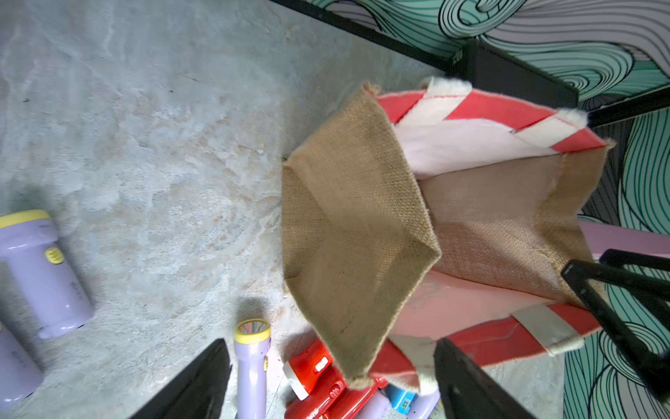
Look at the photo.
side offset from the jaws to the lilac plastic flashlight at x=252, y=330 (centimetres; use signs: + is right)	-9.8
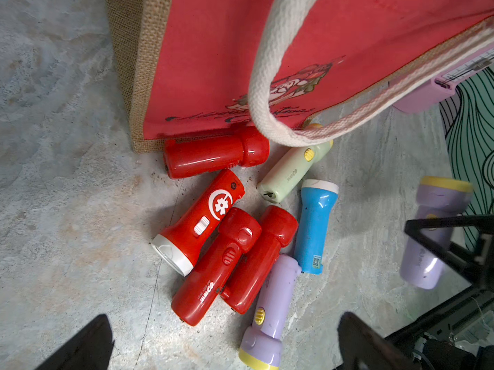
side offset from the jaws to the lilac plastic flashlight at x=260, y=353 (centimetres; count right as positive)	3.8
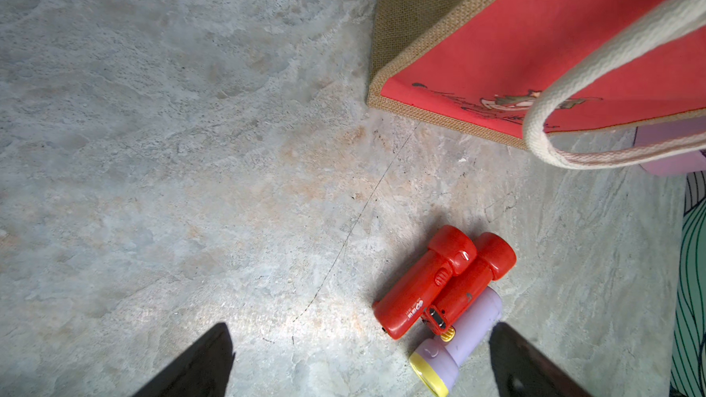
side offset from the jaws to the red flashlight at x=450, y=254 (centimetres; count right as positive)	9.3
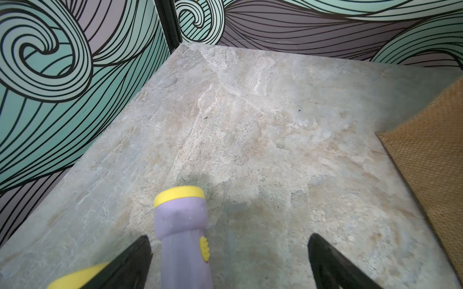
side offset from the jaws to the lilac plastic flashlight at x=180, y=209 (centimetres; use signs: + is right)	-3.8
